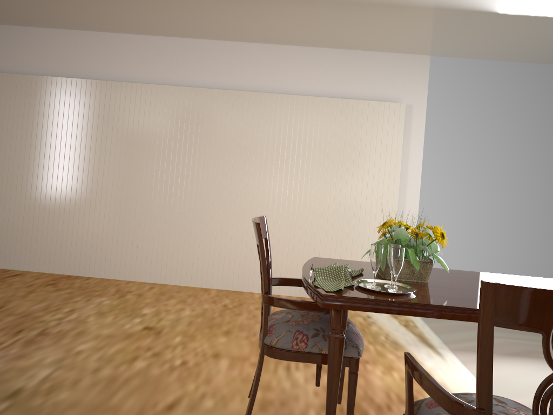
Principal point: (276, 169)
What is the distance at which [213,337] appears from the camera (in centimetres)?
324

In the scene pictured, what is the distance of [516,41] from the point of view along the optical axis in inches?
160

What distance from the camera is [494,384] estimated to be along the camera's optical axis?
2843mm

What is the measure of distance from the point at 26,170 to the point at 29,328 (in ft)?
6.95

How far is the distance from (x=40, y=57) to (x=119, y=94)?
94 centimetres

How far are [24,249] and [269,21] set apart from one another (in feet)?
10.7

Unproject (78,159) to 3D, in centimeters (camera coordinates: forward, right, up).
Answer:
(474, -197, 10)

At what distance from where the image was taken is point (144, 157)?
15.5 ft

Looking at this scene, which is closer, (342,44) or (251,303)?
(251,303)

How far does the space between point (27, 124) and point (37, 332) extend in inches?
96.7

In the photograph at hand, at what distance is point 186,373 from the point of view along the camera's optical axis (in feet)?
8.65

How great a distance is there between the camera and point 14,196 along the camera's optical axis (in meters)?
4.76

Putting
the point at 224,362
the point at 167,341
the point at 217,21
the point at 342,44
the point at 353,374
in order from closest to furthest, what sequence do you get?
the point at 353,374, the point at 224,362, the point at 167,341, the point at 217,21, the point at 342,44

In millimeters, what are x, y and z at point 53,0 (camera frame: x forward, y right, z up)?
(4022, -1877, 1419)

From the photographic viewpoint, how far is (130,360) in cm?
275

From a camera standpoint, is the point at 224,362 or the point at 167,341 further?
the point at 167,341

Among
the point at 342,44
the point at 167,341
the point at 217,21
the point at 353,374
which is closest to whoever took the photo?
the point at 353,374

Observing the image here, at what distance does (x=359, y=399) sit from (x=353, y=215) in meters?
2.27

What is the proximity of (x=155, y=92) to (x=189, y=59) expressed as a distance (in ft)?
1.56

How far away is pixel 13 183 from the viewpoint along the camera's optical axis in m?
4.76

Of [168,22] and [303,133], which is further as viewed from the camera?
[303,133]

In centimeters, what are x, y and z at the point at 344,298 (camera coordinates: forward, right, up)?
(147, 21, -40)

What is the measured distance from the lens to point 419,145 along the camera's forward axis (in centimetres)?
467
